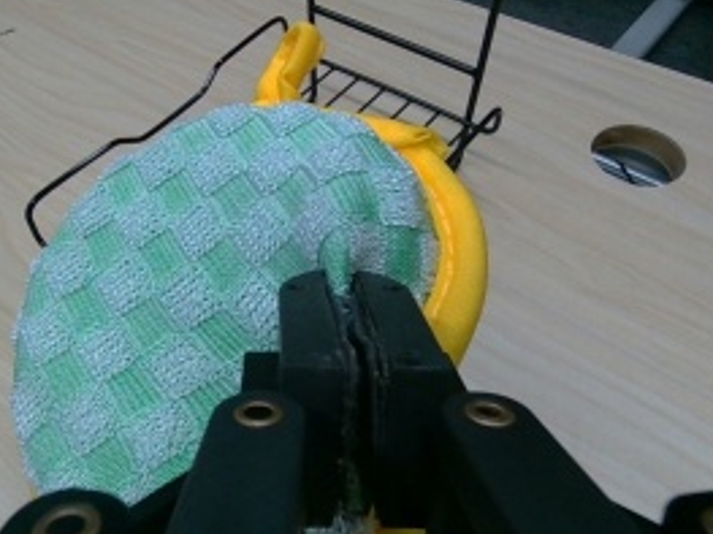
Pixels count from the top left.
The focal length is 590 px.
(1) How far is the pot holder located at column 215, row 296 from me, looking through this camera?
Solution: 0.120 metres
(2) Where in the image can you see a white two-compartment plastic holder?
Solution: Not visible
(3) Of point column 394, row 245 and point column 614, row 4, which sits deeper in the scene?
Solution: Point column 614, row 4
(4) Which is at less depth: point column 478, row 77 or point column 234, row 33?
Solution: Point column 478, row 77
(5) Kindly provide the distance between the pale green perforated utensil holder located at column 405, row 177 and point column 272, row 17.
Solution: Not in frame
